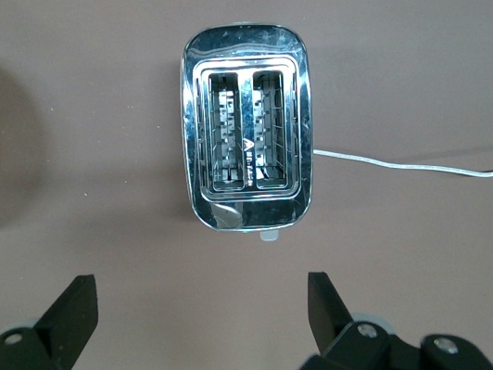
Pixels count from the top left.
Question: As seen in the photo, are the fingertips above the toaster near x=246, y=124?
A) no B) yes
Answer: A) no

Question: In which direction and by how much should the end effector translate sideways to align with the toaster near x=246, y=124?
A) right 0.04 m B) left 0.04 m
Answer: A) right 0.04 m

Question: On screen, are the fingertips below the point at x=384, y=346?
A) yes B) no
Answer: B) no

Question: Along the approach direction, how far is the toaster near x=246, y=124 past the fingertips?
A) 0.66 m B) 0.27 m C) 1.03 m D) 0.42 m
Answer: B) 0.27 m

